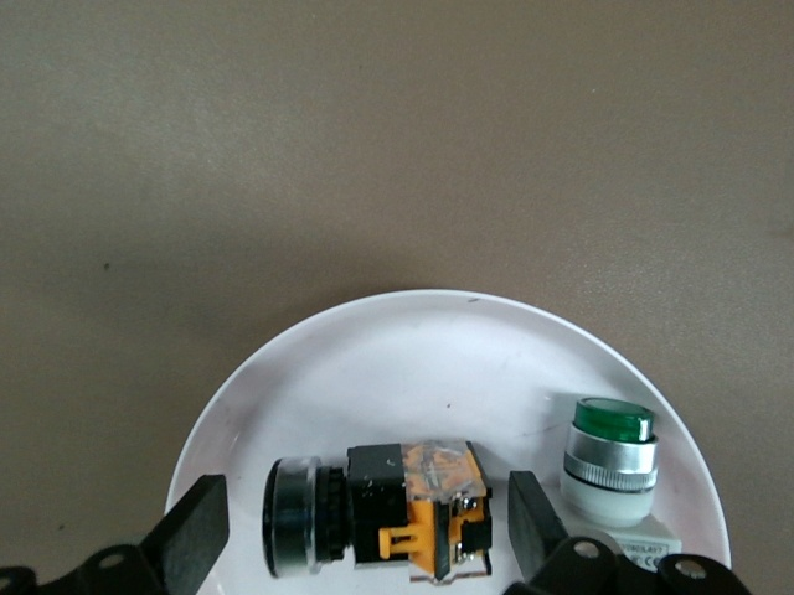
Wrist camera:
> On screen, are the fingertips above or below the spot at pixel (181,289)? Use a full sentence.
The fingertips appear below the spot at pixel (181,289) in the image.
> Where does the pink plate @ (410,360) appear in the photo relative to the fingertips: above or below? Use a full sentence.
In the photo, the pink plate @ (410,360) is above the fingertips.
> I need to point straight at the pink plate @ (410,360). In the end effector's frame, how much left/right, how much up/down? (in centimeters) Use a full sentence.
The alignment correction needed for the pink plate @ (410,360) in the tool frame is 1.4 centimeters to the right and 4.1 centimeters up.
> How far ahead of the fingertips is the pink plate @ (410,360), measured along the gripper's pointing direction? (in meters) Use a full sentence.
In the gripper's forward direction, the gap from the tips to the pink plate @ (410,360) measures 0.009 meters.
